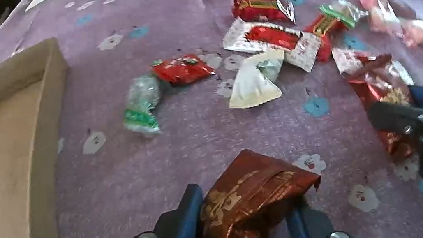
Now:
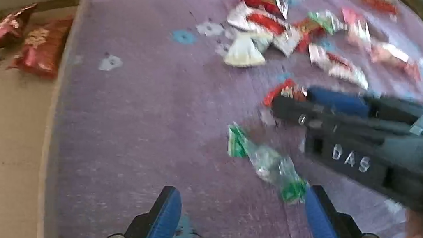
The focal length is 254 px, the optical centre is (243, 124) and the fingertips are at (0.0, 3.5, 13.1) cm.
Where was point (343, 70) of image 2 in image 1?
[380, 70]
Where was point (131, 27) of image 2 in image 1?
[112, 88]
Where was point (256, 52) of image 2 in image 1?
[267, 82]
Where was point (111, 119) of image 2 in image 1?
[106, 219]
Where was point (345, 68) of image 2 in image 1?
[381, 66]
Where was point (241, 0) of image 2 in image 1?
[235, 15]
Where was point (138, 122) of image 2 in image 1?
[138, 217]
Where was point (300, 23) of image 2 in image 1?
[313, 24]
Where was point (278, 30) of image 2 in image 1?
[289, 42]
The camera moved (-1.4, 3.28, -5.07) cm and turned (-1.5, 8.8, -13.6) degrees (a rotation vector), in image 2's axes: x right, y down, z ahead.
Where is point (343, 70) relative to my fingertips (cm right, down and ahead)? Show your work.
In image 1: (380, 70)
Lens distortion: too large to triangulate
Depth by eye ≈ 24.7 cm
Right of the camera ≈ 10.5 cm
Down from the camera ≈ -5.7 cm
From the fingertips = (right, down, depth) - fingertips = (10.5, -5.7, 24.7) - (0.0, 3.5, 13.1) = (10.5, -9.2, 11.6) cm
Is that point where the fingertips would close? no
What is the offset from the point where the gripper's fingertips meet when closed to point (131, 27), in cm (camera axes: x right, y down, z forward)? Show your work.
In image 1: (112, 88)
Lens distortion: large, but it has little effect on this depth
Without the rotation = (112, 88) rotated by (1.5, -8.8, 13.6) degrees = (72, 40)
Parallax in x = 72 - 131 = -59 px
Pixels from centre = 72 - 243 = -171 px
Depth = (focal length × move right - pixels from centre × move ahead) / parallax = (254 × (-1.4) - (-171) × (-5.07)) / (-59) = (-355.6 - 866.97) / (-59) = -1222.57 / (-59) = 20.7 cm
Right of the camera ≈ -10.4 cm
Down from the camera ≈ -9.0 cm
From the fingertips = (right, down, depth) - fingertips = (-10.4, -9.0, 20.7) - (0.0, 3.5, 13.1) = (-10.4, -12.5, 7.6) cm
Is that point where the fingertips would close? no
